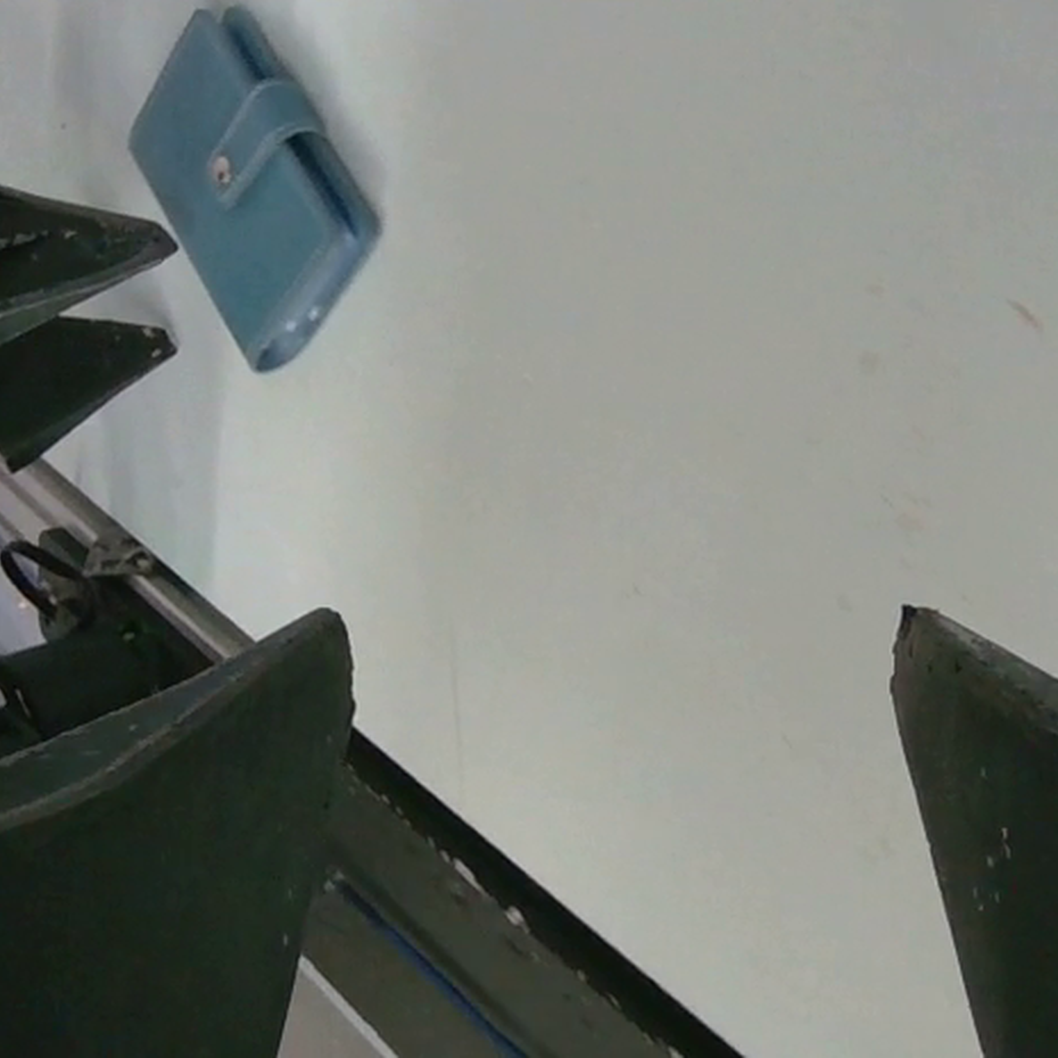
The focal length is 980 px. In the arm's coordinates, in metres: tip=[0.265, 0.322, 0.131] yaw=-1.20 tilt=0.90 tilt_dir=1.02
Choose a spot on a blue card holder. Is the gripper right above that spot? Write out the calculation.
Blue card holder: at (271, 217)
Spot straight below the gripper: (908, 508)
Error right in the picture ≈ -0.216 m
Error up in the picture ≈ 0.077 m
Picture right, in the arm's axes = (cos(yaw), sin(yaw)) = (cos(-1.20), sin(-1.20)) = (0.362, -0.932)
Picture up, in the arm's axes = (-sin(yaw), cos(yaw)) = (0.932, 0.362)
Move = error right × picture right + error up × picture up = -0.216 × (0.362, -0.932) + 0.077 × (0.932, 0.362) = (-0.006, 0.229) m
New position = tip + move = (0.265, 0.322) + (-0.006, 0.229) = (0.259, 0.551) m
Distance to move = √((-0.006)² + 0.229²) = 0.229 m
Lined up (within 0.02 m)? 0.229 ≥ 0.02, so no
